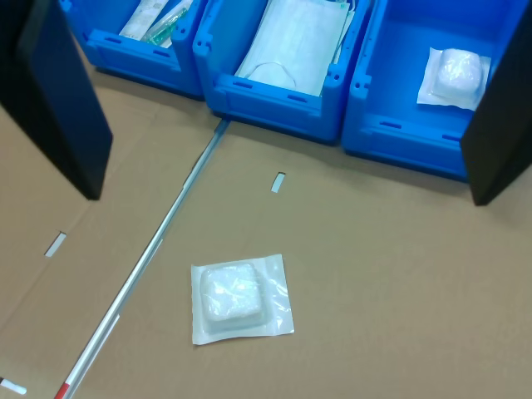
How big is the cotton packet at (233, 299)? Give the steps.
Real size ≈ 8.5 cm
Opposite edges: (192, 305), (288, 293)
Size in pixels = √((288 − 192)² + (305 − 293)²) = 97 px
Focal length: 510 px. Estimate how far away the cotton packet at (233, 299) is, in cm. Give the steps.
Distance = focal length × real size ÷ size in pixels = 510 × 8.5 ÷ 97 = 44.7 cm
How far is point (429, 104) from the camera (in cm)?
58.2
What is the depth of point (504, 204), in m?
0.52
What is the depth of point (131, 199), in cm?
51.7
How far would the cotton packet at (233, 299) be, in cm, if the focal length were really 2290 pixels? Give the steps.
Distance = focal length × real size ÷ size in pixels = 2290 × 8.5 ÷ 97 = 200.7 cm
